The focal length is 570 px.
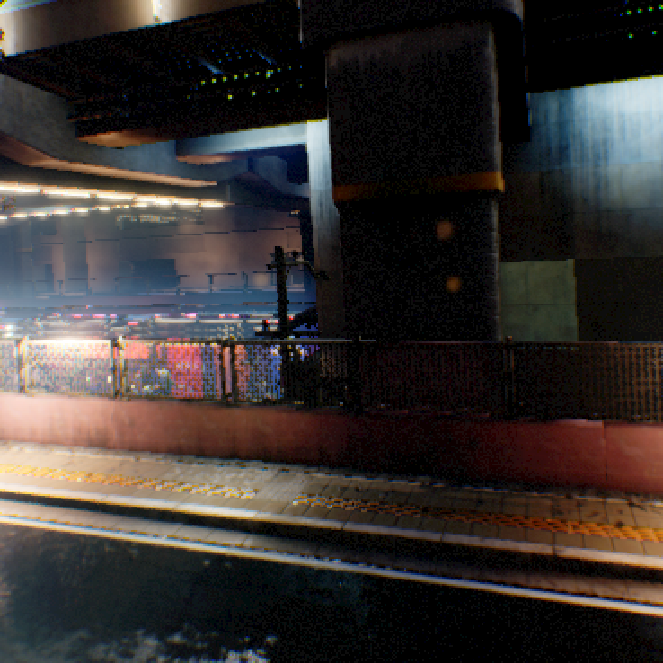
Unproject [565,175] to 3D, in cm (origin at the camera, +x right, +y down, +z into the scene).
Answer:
(773, -524, 1835)

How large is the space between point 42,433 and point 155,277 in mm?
55520

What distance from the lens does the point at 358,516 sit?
28.6 ft

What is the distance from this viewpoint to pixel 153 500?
31.8 ft

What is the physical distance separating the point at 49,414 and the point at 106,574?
18.4 feet

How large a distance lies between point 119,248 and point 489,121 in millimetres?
60899

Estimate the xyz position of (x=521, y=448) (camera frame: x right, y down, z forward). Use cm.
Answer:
(300, 176, 929)

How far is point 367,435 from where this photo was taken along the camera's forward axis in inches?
400

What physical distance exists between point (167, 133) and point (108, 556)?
1386 cm

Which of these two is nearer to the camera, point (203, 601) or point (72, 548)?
point (203, 601)

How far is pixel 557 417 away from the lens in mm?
8958

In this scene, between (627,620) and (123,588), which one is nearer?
(627,620)

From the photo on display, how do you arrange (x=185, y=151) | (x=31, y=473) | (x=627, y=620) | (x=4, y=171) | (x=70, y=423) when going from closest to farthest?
(x=627, y=620) < (x=31, y=473) < (x=70, y=423) < (x=4, y=171) < (x=185, y=151)

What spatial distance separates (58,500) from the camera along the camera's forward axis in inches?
399

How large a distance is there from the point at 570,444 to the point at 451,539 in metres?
2.56

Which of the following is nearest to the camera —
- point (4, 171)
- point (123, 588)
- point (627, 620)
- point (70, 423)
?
point (627, 620)

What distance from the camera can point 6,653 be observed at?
6.68 m

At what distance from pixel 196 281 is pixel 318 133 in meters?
43.1

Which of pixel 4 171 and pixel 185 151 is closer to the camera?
pixel 4 171

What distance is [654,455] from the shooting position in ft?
28.4

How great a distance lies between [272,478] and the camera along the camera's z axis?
33.6 ft

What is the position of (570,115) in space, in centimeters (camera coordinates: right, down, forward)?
(785, -713, 1796)

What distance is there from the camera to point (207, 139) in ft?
74.2
